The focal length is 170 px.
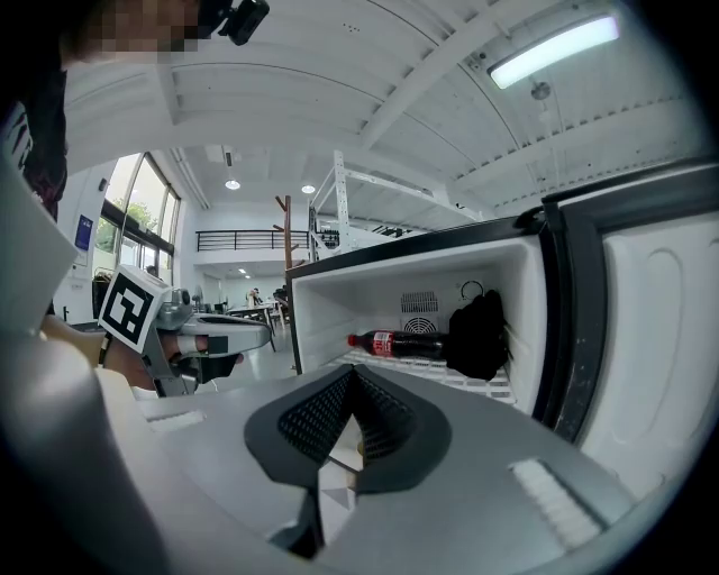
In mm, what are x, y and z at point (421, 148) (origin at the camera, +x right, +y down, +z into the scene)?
(846, -1774, 1827)

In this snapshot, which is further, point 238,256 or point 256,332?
point 238,256

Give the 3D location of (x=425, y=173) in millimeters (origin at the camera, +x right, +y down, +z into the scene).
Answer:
(993, -1613, 2161)

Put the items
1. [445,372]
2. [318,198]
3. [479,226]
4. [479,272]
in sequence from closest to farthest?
[479,226]
[445,372]
[479,272]
[318,198]

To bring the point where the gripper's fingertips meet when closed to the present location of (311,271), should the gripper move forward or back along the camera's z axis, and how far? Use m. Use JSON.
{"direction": "forward", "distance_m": 0.186}

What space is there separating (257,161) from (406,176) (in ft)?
12.876

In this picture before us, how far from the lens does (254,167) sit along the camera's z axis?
3704mm

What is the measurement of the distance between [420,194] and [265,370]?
2.491 metres

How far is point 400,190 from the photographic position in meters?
1.078

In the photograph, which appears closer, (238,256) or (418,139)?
(418,139)

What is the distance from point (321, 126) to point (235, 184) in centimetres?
480.9

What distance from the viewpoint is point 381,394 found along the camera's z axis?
0.074 m

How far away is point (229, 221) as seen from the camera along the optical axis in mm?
5408

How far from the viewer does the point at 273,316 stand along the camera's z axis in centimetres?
433.5

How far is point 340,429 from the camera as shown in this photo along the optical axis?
8.3 centimetres

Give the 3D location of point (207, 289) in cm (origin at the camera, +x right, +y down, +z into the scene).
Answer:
(-568.1, 25.6, 515.2)

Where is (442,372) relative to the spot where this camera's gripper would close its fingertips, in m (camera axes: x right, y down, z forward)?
(0.156, 0.107, 0.157)

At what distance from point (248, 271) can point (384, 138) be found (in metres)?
6.282

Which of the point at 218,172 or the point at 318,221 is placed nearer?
the point at 318,221

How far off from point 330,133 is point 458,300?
202.3cm

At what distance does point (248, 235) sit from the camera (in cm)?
569.9

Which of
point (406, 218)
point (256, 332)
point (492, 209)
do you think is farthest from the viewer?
point (492, 209)

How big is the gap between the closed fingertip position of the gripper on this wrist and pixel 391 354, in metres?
0.274

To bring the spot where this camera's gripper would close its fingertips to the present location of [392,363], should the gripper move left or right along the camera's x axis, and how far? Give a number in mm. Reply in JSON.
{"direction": "right", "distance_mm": 80}

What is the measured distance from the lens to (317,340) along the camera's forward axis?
35.2 cm

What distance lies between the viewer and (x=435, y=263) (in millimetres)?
205

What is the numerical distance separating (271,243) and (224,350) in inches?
274.52
